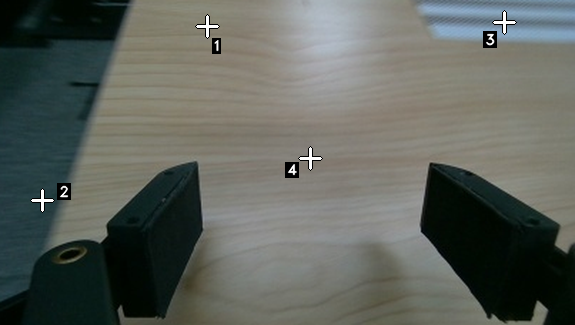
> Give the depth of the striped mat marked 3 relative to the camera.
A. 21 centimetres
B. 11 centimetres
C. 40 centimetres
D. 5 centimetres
A
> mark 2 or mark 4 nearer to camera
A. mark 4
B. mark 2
A
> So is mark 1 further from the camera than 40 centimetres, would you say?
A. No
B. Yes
A
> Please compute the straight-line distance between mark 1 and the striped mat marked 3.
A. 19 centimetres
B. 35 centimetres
A
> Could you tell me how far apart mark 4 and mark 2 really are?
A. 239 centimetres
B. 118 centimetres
B
